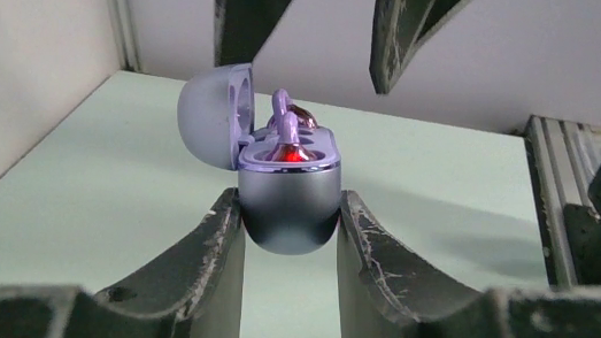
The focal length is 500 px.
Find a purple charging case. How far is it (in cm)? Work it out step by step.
Pixel: (289, 190)
Edge pixels: (209, 70), (329, 237)
Size in the image = √((329 - 209)² + (237 - 70)²) = 206 px
Actual size ≈ 5.3 cm
Depth = focal length · actual size / size in the image = 500 · 5.3 / 206 = 12.9 cm
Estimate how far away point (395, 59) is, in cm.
17.0
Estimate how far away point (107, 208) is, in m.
0.626
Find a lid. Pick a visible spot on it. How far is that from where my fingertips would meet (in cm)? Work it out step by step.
Where the fingertips would meet: pixel (295, 202), depth ≈ 14.9 cm
Lid: pixel (214, 109), depth ≈ 12.3 cm
Forward = object depth - fingertip depth = 12.3 - 14.9 = -2.6 cm
Right of the fingertips ≈ -2.0 cm
Down from the fingertips ≈ -2.6 cm
Distance = √(forward² + right² + down²) = √((-2.6)² + (-2.0)² + (-2.6)²) = 4.2 cm
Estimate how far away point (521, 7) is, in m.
0.726
